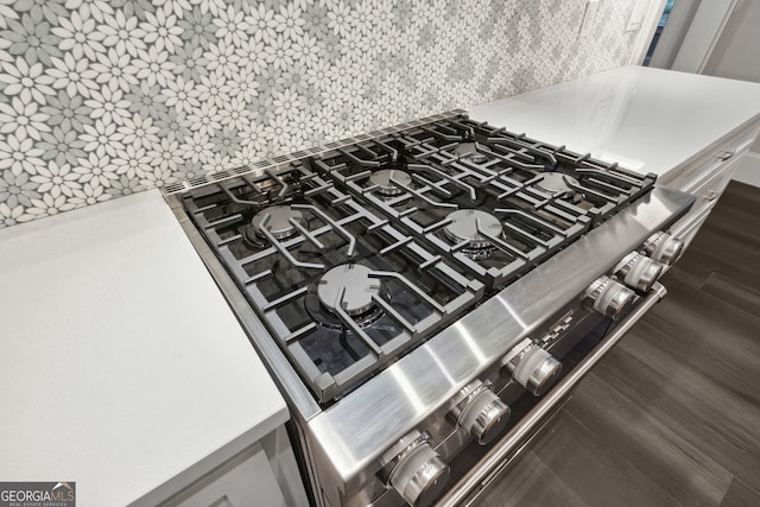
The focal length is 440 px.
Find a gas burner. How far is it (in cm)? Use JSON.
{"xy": [472, 227], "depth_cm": 66.0}
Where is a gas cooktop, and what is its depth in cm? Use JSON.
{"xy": [399, 235], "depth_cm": 61.4}
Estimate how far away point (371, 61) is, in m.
0.869
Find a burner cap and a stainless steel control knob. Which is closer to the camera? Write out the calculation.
Burner cap: pixel (349, 289), depth ≈ 54.3 cm
Stainless steel control knob: pixel (481, 412), depth ≈ 48.1 cm
Comparison: 48.1 < 54.3
Closer: stainless steel control knob
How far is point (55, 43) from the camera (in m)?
0.573
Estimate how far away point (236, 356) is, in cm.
46.6
